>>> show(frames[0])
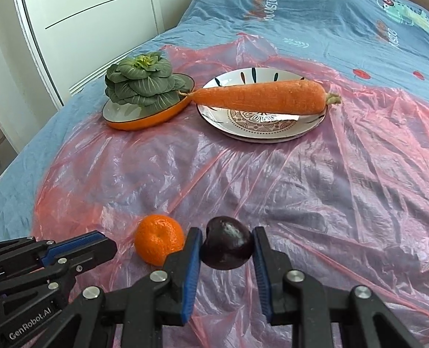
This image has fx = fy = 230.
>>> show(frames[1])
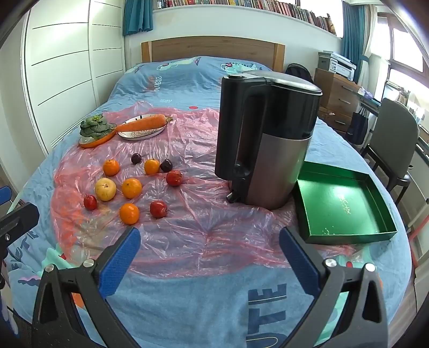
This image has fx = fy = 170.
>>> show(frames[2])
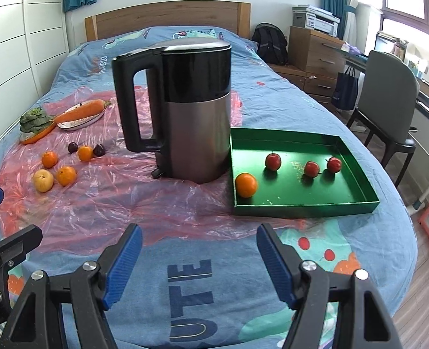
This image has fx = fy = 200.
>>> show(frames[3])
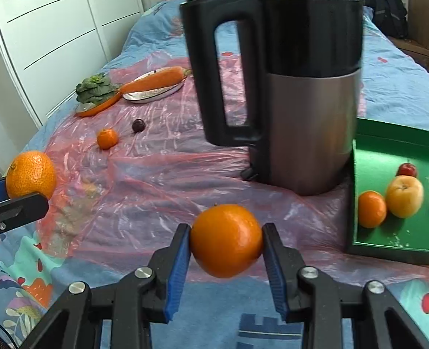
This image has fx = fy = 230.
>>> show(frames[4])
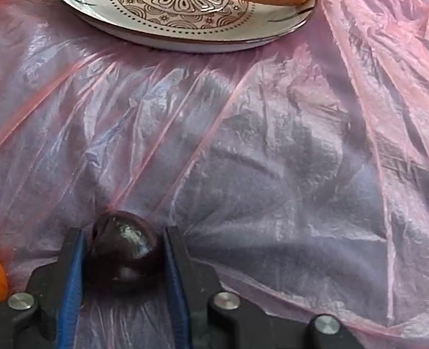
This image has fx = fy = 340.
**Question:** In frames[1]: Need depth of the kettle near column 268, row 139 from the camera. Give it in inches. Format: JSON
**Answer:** {"value_in": 8.6}

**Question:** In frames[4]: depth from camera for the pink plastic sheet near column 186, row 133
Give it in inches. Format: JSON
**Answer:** {"value_in": 5.4}

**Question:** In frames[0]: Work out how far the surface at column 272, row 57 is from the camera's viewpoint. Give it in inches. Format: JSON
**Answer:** {"value_in": 15.9}

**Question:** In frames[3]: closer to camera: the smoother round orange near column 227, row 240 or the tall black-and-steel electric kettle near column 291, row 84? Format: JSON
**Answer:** {"value": "smoother round orange"}

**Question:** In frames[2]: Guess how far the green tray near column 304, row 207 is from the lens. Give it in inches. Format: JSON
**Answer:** {"value_in": 11.1}

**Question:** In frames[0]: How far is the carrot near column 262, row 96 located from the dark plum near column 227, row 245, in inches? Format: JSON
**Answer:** {"value_in": 8.8}

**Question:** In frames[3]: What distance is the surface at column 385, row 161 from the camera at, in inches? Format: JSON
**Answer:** {"value_in": 10.5}

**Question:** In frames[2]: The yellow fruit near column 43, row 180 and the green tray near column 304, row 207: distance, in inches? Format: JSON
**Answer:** {"value_in": 20.1}

